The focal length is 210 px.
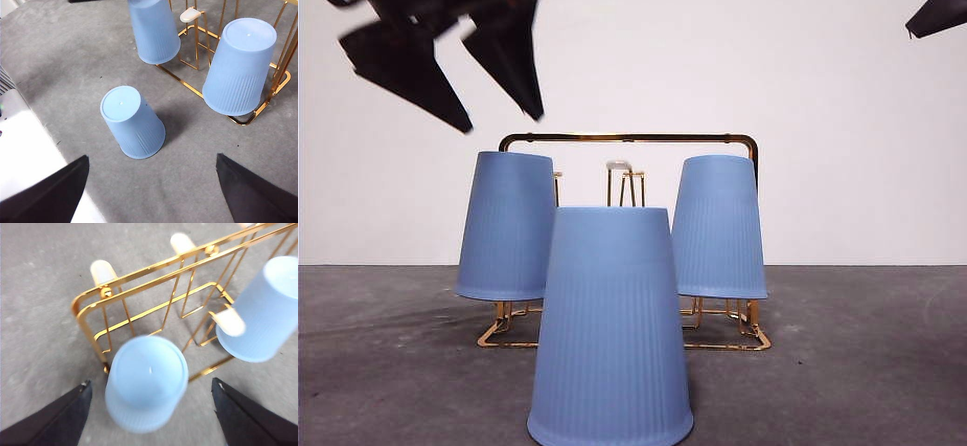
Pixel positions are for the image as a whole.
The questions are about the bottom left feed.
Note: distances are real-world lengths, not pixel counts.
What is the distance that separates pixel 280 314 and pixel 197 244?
10.15 inches

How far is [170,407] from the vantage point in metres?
0.163

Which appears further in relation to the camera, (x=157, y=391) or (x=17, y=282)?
(x=17, y=282)

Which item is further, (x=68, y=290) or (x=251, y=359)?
(x=68, y=290)

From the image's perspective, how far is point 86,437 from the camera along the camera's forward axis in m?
0.268

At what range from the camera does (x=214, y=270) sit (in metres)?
0.384

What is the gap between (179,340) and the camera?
32.7 centimetres

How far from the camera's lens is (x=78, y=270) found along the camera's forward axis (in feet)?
1.209

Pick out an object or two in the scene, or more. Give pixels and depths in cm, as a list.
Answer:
- white-tipped prong [228, 322]: 17.8 cm

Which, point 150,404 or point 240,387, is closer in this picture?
point 150,404

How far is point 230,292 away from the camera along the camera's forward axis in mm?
366

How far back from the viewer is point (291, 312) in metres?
0.197

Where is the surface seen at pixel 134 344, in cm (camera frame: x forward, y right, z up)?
(16.2, -1.4, -0.7)

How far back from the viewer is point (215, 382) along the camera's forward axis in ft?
0.386

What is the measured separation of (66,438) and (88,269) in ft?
1.074

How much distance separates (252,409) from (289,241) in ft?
1.512

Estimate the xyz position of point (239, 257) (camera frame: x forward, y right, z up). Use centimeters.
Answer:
(39.9, 16.2, 14.5)

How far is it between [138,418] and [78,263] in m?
0.304
